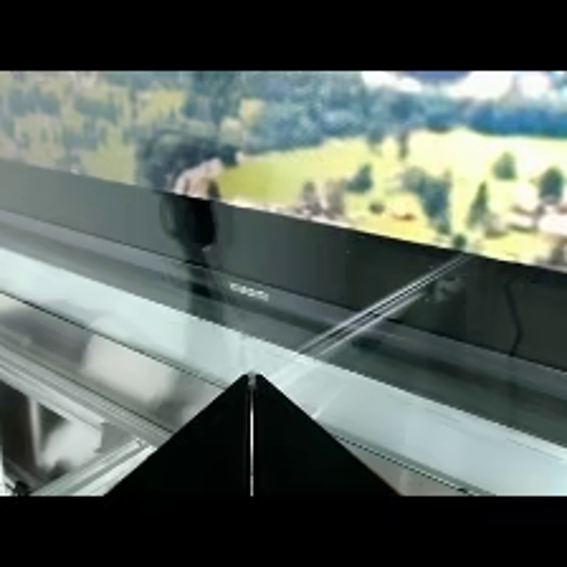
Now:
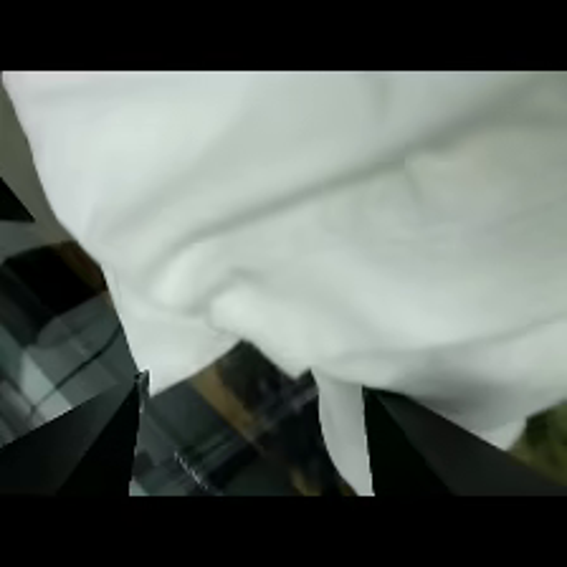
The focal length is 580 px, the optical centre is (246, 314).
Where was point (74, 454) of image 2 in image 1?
on the gripper
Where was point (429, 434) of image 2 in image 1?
on the gripper
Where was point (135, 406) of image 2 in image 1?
on the gripper
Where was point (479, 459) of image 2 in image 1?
on the gripper
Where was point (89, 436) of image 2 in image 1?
on the gripper
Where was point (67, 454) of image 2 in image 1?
on the gripper
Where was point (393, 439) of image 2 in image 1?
on the gripper
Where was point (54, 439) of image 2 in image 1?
on the gripper
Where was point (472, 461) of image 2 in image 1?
on the gripper
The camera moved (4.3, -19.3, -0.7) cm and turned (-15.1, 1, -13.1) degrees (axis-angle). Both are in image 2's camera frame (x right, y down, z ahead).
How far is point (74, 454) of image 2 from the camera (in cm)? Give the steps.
Same point in image 1: it moves with the camera, so can't triangulate
Depth ≈ 14.3 cm
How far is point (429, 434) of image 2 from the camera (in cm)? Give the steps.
Same point in image 1: it moves with the camera, so can't triangulate
Depth ≈ 15.2 cm
